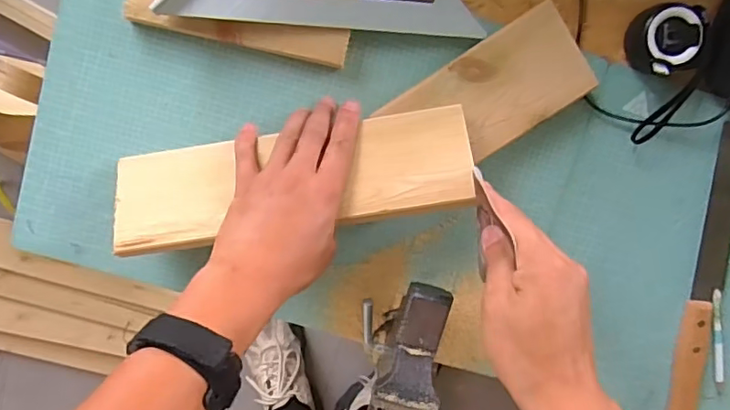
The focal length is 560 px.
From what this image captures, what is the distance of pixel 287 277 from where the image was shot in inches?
14.92

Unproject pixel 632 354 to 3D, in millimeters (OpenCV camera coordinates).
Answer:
(252, 141, 529)

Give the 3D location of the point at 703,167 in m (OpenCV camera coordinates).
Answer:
(0.296, -0.032, 0.493)

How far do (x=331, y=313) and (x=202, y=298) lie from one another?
0.541 ft

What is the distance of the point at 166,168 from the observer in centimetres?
45.3

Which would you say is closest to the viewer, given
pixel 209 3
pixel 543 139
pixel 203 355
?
pixel 203 355

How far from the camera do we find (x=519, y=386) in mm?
334

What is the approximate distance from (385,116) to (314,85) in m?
0.068

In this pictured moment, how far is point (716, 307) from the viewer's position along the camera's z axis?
0.513 meters

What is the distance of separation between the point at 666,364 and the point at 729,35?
296 mm

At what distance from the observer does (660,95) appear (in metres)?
0.483

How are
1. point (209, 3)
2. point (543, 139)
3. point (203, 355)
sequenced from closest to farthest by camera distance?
point (203, 355) < point (209, 3) < point (543, 139)

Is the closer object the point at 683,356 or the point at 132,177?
the point at 132,177

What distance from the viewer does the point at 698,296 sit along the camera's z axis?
0.511m

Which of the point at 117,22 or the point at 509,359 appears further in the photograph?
the point at 117,22

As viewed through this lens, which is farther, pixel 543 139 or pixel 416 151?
pixel 543 139

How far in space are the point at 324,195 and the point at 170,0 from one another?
0.621 feet

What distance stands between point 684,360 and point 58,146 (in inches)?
23.15

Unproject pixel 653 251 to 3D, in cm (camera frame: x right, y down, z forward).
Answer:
(26.0, 4.2, 50.6)

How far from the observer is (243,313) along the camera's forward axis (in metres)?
0.349

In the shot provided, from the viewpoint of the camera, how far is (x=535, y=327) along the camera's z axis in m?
0.330

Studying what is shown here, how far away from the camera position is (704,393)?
20.93 inches

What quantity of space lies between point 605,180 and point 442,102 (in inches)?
6.59
